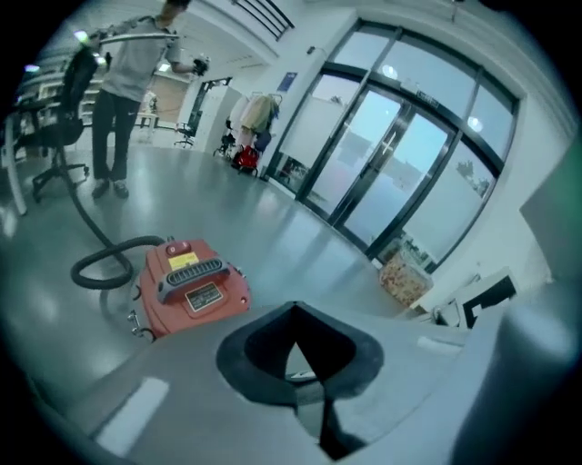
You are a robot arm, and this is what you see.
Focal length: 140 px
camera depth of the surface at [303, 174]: 2.41 meters
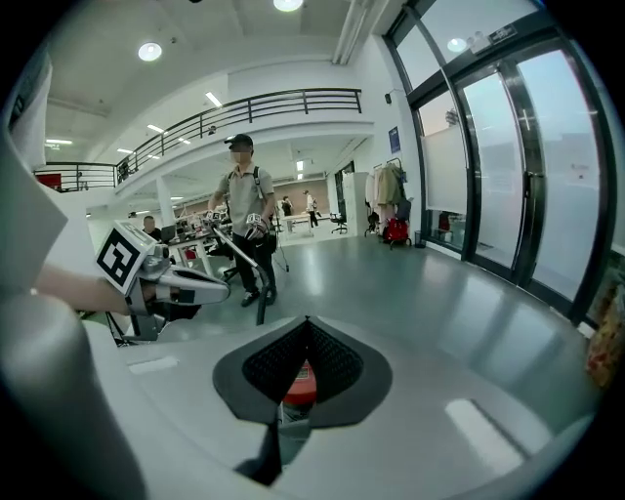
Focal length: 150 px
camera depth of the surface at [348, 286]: 1.56 meters
